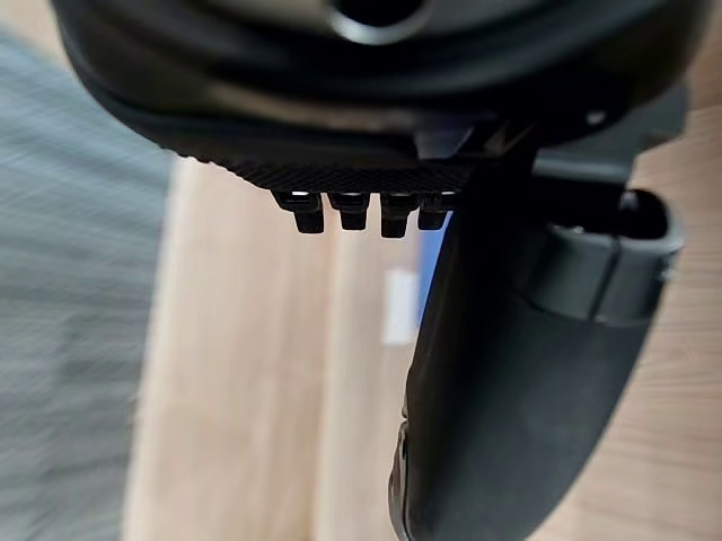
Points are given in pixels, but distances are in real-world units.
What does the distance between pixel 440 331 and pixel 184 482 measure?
26.49 inches

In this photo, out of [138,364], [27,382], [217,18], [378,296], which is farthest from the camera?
[138,364]

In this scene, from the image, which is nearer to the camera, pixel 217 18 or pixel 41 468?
pixel 217 18

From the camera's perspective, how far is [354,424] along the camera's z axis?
296 millimetres

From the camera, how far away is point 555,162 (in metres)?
0.044

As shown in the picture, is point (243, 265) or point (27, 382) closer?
point (27, 382)

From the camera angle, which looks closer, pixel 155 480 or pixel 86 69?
pixel 86 69

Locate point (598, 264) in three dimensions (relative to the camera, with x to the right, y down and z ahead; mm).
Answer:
(27, -3, 40)

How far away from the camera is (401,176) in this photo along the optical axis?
6.6 centimetres

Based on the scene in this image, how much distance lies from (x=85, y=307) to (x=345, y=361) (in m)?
0.479

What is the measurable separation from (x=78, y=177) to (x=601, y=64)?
27.55 inches

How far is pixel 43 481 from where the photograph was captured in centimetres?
46.7

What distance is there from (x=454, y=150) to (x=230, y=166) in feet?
0.142

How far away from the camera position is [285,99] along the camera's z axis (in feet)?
0.143

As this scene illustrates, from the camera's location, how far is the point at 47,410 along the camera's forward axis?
47.8 centimetres

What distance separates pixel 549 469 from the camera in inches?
2.15

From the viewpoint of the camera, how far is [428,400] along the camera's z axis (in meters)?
0.062

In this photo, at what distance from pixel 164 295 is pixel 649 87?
66.4 cm

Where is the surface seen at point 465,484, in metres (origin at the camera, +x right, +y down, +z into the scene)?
(0.016, 0.035, 0.060)

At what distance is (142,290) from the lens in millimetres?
582

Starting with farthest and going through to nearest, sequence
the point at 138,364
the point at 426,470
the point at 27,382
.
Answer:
the point at 138,364
the point at 27,382
the point at 426,470

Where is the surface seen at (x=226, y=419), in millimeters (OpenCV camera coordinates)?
(-271, 242, 608)

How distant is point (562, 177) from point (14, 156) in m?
0.699
